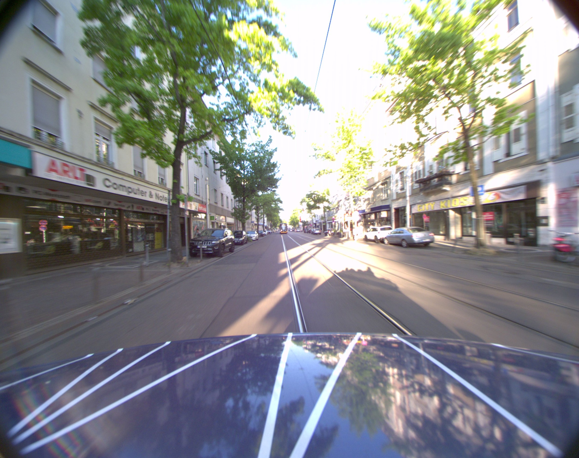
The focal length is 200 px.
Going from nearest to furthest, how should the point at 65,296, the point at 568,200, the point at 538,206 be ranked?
the point at 65,296 → the point at 568,200 → the point at 538,206

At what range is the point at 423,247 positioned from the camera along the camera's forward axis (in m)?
14.4

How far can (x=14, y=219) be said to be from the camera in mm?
6930

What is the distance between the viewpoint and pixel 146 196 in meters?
11.1

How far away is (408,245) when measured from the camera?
14210 millimetres

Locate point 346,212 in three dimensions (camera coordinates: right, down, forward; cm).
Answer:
(1190, -392, 4308)

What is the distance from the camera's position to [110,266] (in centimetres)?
982

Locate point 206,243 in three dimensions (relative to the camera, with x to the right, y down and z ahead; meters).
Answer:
(-4.84, 0.69, 11.70)

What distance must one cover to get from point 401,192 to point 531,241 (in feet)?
39.6

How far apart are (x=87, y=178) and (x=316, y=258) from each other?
1031 cm

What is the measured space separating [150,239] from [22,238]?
802 centimetres

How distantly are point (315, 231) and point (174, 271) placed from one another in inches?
1657

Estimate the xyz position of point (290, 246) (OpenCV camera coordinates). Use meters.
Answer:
(0.02, 1.40, 19.26)

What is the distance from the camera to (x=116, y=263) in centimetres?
1043

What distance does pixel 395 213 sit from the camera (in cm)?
2463

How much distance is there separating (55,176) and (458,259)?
16355mm

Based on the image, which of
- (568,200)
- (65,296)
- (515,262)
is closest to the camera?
(65,296)

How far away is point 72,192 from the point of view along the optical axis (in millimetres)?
8029

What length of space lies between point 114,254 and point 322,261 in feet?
36.6

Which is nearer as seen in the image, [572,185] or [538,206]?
[572,185]

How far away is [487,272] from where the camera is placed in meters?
7.02

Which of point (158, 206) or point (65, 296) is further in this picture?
point (158, 206)

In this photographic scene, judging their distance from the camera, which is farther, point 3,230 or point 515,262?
point 515,262
